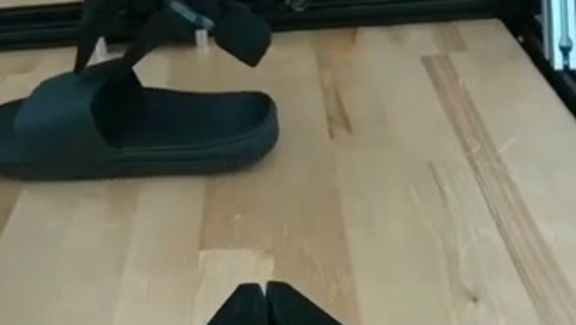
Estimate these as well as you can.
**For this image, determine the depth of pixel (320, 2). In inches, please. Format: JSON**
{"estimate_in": 24.0}

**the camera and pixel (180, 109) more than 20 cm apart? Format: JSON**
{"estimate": true}

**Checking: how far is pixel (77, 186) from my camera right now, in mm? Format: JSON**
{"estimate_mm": 410}

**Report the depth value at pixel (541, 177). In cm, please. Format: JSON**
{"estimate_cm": 41.3}

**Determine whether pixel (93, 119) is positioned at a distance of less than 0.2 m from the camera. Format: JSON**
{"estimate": false}

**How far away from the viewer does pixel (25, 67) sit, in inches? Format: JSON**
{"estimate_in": 22.1}

